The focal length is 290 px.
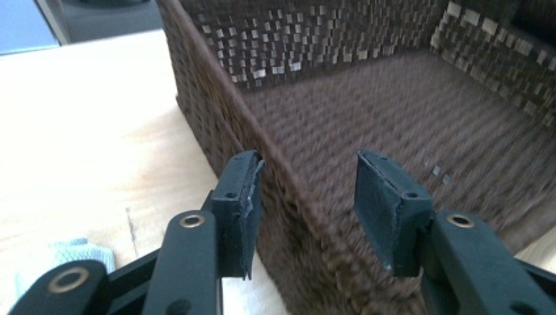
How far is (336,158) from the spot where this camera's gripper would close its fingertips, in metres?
0.16

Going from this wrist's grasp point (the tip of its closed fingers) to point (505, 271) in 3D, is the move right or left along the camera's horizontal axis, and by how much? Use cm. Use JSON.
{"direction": "right", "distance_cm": 3.2}

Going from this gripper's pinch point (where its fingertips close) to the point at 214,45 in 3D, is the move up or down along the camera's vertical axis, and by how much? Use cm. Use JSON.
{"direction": "up", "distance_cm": 10.9}

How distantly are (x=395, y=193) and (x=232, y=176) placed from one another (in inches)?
1.78

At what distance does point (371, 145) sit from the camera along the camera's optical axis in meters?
0.28

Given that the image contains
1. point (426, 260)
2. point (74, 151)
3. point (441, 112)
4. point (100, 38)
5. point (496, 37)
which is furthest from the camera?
point (100, 38)

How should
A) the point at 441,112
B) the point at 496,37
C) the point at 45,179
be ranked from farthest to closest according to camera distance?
the point at 496,37 > the point at 441,112 > the point at 45,179

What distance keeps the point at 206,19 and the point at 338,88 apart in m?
0.16

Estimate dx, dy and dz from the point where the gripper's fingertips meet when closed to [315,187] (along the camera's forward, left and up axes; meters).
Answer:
(0.129, -0.022, -0.018)

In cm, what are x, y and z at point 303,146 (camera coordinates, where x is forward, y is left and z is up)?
(27.0, -2.4, 1.1)

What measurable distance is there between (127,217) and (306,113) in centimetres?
18.9

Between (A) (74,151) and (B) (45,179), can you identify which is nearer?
(B) (45,179)

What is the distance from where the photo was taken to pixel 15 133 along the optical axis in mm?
259

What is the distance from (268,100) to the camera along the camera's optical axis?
301 millimetres

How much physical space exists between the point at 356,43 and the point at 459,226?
1.053 ft

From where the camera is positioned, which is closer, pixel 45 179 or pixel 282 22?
pixel 45 179

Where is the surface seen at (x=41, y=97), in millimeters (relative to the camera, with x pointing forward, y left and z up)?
(290, 244, 62)

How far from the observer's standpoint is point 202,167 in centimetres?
25.5

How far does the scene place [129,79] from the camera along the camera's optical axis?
0.32m

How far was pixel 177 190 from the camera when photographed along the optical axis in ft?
0.78

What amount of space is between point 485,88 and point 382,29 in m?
0.16

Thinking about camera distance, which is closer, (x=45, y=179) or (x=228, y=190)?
(x=228, y=190)

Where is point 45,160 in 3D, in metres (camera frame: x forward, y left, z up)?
(0.243, 0.201, -0.003)

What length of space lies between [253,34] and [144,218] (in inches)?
7.47

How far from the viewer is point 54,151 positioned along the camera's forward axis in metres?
0.25

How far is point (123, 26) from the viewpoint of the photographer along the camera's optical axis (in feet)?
4.82

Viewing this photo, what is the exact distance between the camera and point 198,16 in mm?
235
